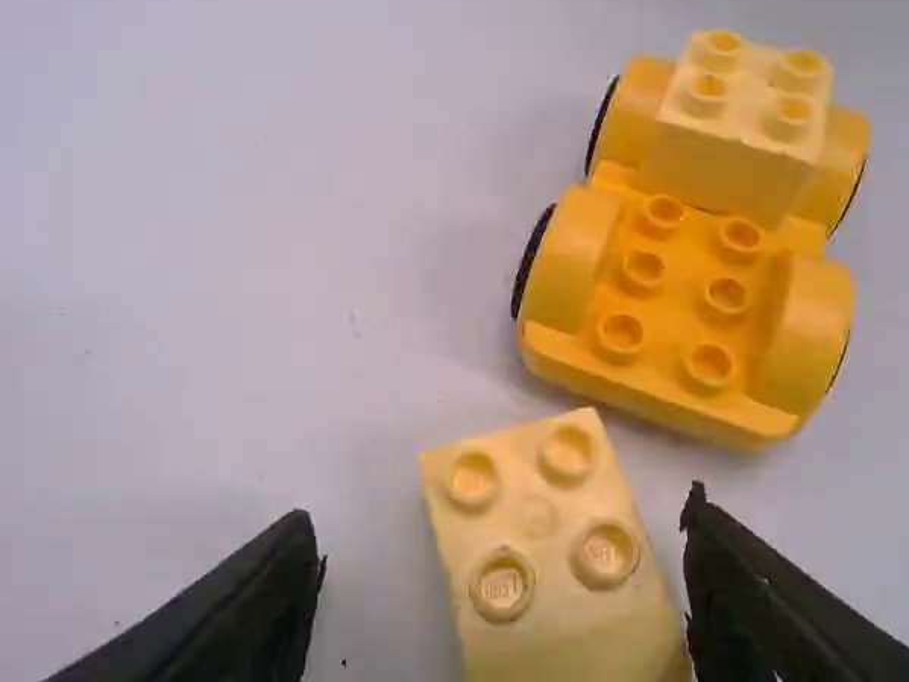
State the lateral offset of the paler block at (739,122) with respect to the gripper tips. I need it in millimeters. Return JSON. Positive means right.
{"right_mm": 47}
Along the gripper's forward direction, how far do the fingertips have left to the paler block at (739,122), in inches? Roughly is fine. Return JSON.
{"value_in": 2}
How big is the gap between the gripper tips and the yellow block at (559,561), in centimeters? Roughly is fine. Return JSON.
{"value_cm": 1}
